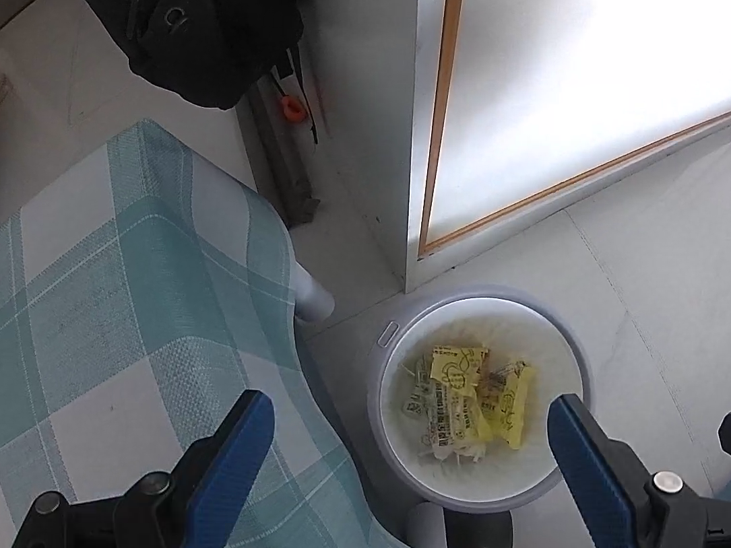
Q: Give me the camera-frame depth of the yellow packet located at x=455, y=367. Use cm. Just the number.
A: 51.9
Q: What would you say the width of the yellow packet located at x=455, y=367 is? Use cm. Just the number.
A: 6.4
